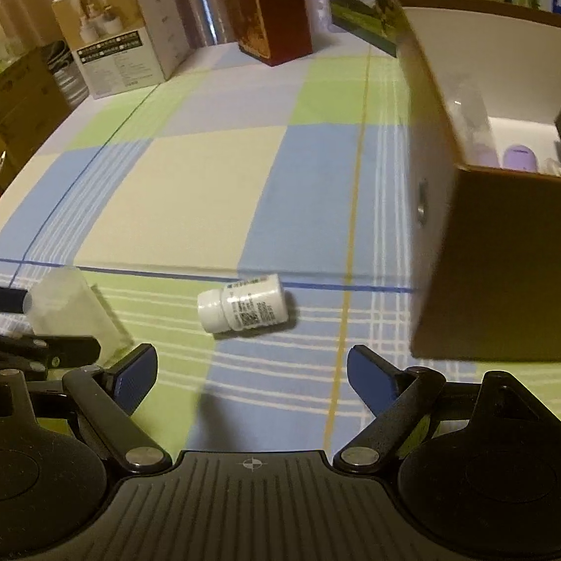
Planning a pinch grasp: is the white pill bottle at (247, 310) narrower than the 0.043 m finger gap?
Yes.
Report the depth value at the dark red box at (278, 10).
0.373 m.
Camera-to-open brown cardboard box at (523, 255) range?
0.099 m.
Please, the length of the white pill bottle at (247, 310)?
0.049 m.
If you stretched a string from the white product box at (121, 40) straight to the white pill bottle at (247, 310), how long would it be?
0.436 m.
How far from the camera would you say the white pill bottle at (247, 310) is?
0.195 m.
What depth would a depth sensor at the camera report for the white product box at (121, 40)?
0.418 m.
